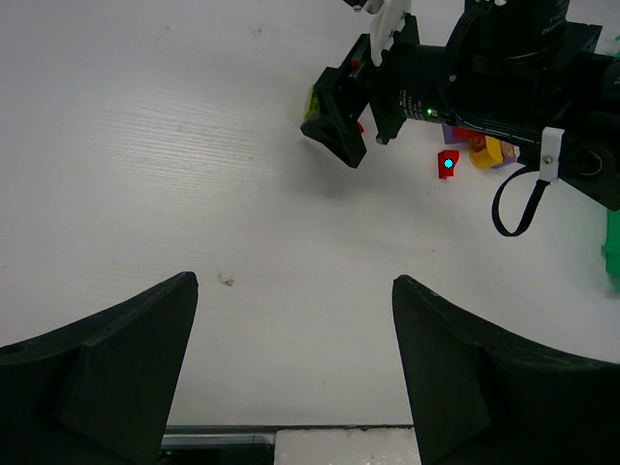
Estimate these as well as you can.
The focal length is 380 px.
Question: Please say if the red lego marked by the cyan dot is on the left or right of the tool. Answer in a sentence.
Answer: It's right for the red lego marked by the cyan dot.

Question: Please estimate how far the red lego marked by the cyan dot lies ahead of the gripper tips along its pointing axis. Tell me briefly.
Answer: Looks like 10.4 inches.

